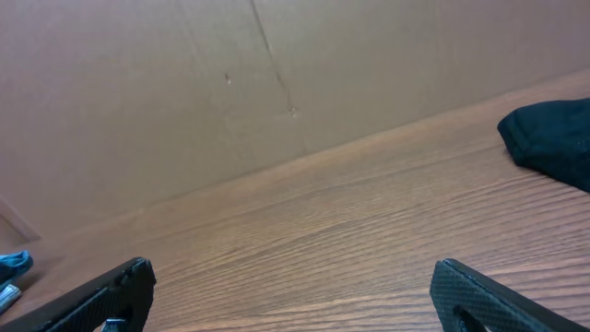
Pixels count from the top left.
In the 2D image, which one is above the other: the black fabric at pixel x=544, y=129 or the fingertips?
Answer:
the black fabric at pixel x=544, y=129
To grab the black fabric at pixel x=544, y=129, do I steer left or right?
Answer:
right
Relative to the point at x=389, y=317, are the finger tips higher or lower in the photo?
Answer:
higher
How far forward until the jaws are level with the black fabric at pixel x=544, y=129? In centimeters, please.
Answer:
roughly 25.3 centimeters
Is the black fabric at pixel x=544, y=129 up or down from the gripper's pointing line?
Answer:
down
